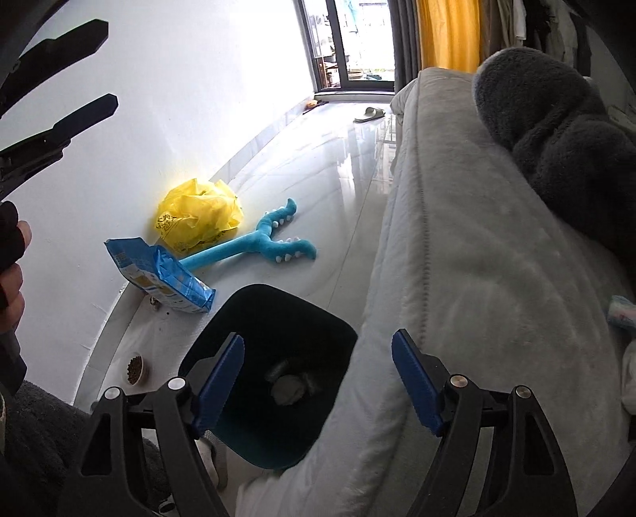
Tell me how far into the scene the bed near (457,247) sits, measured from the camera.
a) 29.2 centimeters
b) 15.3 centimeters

b

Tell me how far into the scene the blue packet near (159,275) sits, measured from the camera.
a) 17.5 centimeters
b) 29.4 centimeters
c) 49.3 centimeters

c

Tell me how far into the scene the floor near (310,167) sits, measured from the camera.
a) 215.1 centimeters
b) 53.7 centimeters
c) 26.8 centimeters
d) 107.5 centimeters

d

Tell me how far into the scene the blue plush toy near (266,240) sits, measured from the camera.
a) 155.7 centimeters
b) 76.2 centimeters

b

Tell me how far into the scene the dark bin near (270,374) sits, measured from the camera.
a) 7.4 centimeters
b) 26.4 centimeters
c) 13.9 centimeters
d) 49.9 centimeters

d

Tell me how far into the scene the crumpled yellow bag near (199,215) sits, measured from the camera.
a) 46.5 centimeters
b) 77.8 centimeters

b

